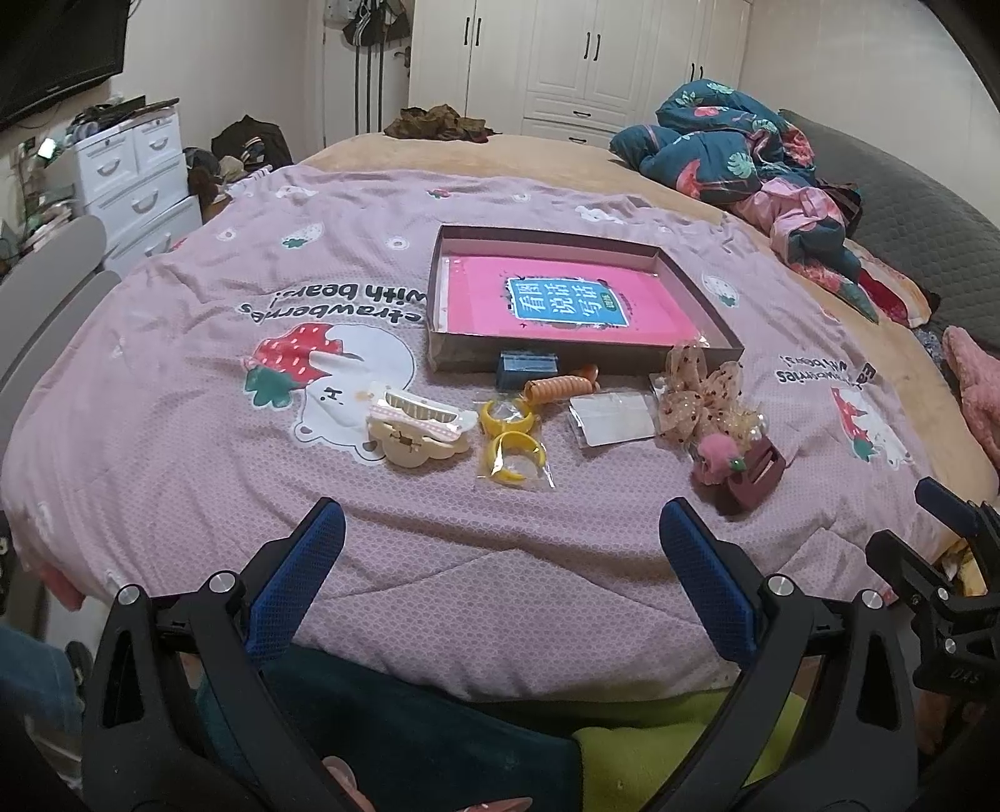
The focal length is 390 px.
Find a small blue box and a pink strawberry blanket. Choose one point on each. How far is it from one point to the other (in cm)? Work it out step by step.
Small blue box: at (519, 368), depth ≈ 28.4 cm
Pink strawberry blanket: at (203, 407), depth ≈ 24.5 cm
Offset across the image ≈ 25.6 cm
Depth offset = 28.4 − 24.5 = 3.9 cm
Total distance = √(offset across the image² + depth offset²) = √(25.6² + 3.9²) = 25.9 cm
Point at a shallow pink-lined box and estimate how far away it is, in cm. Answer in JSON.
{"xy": [612, 305], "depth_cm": 41.0}
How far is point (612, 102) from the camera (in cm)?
201.9
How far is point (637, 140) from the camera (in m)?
1.151
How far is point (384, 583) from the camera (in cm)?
18.5
